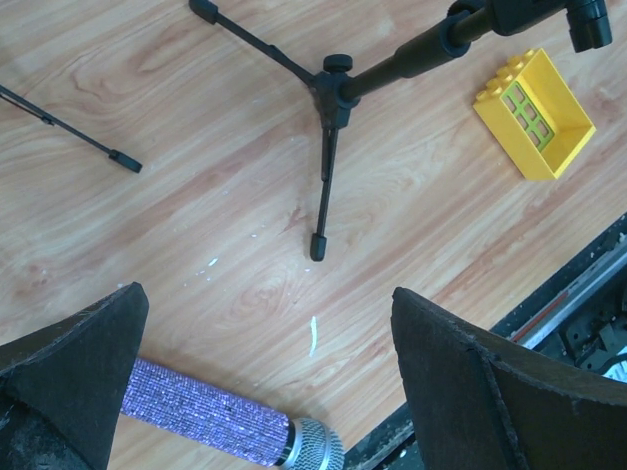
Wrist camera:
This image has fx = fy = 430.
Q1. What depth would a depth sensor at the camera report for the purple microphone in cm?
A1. Seen from the camera, the purple microphone lies at a depth of 29.8 cm.

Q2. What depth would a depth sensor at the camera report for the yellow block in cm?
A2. Seen from the camera, the yellow block lies at a depth of 40.9 cm.

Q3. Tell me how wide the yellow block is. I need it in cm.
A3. The physical width of the yellow block comes out to 7.5 cm.

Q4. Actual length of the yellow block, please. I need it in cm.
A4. The length of the yellow block is about 10.7 cm.

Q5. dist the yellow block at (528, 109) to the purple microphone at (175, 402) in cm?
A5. The estimated distance from the purple microphone at (175, 402) to the yellow block at (528, 109) is 40.8 cm.

